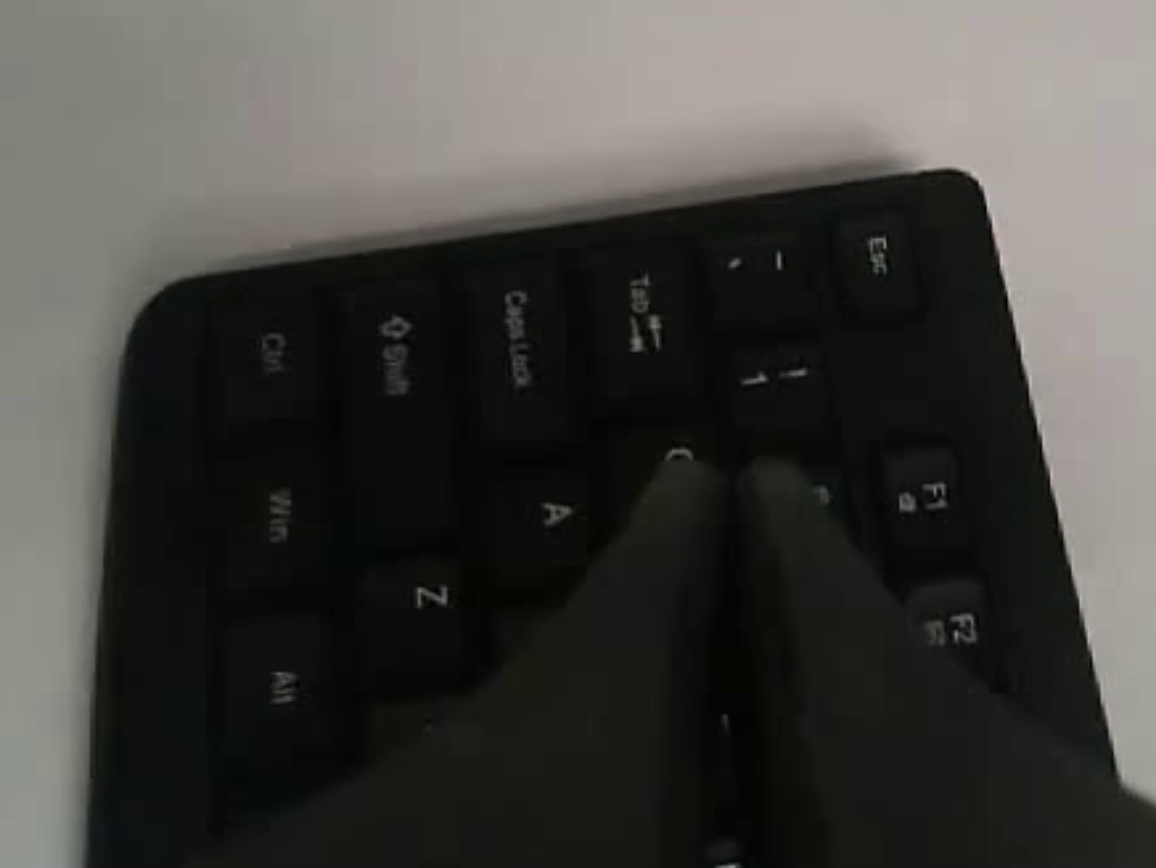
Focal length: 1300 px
camera-to-keyboard seen at (382, 451) distance (cm) = 19.5
the key seen at (517, 305) camera depth (cm) = 20.2
the key seen at (517, 305) grip opening (cm) = 1.4
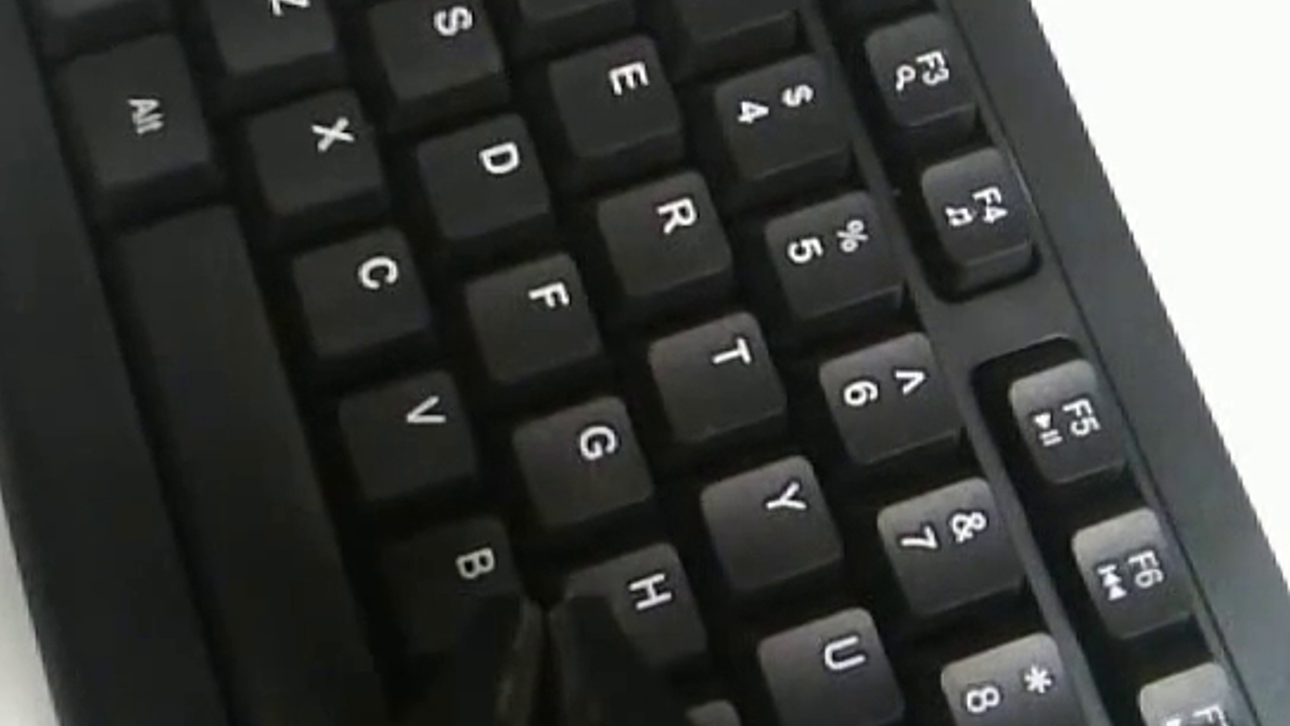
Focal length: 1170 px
camera-to-key seen at (133, 119) distance (cm) = 14.7
the keyboard seen at (432, 257) camera depth (cm) = 14.6
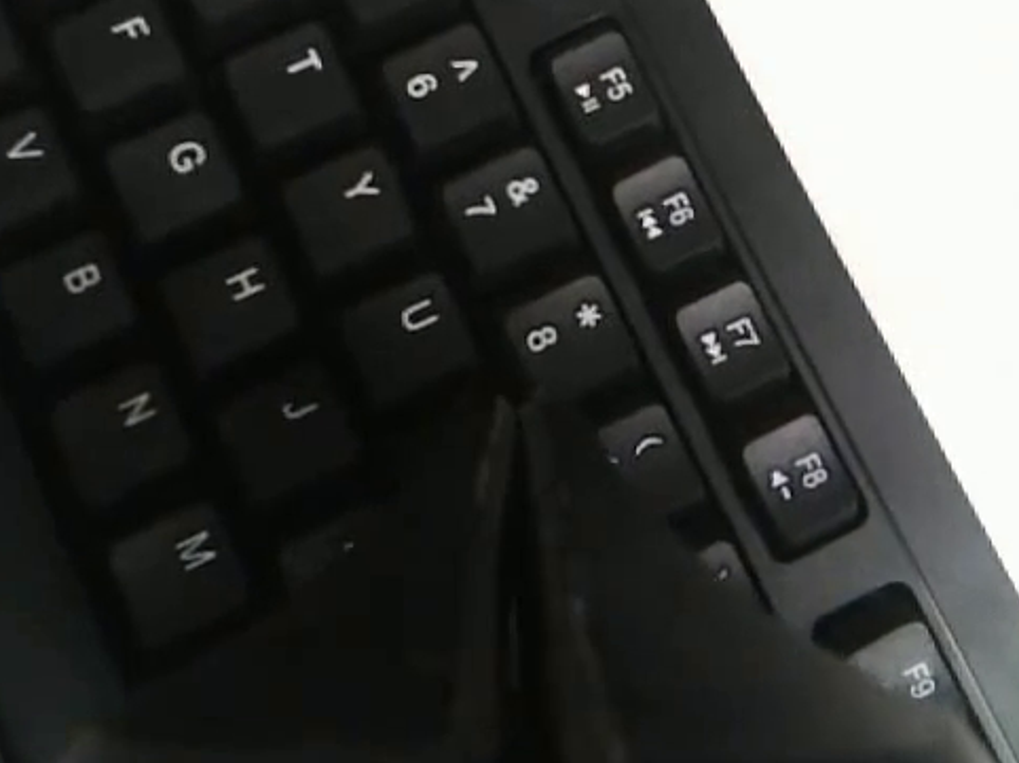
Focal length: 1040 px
camera-to-keyboard seen at (290, 119) distance (cm) = 14.0
the key seen at (66, 299) camera depth (cm) = 13.6
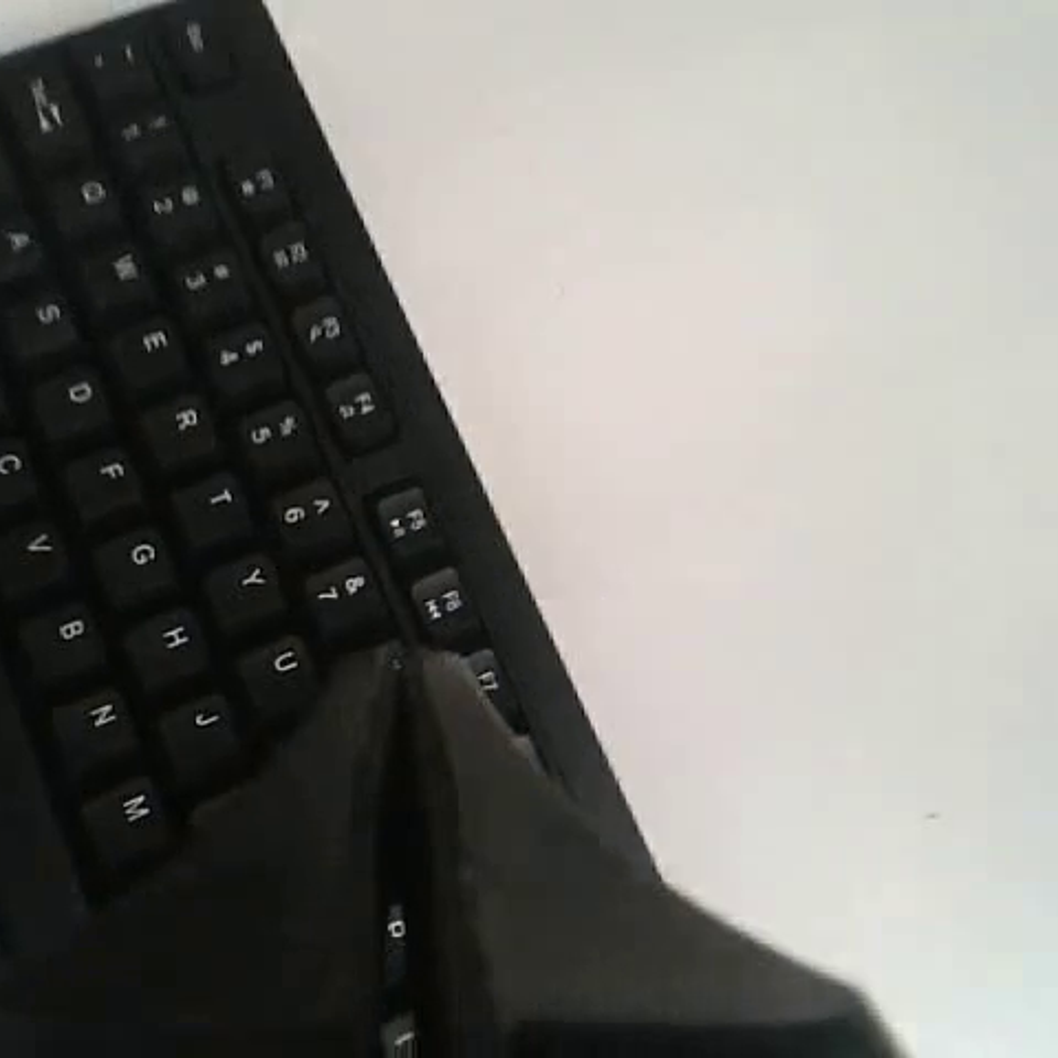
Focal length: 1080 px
camera-to-key seen at (164, 649) distance (cm) = 22.3
the keyboard seen at (102, 450) camera depth (cm) = 23.1
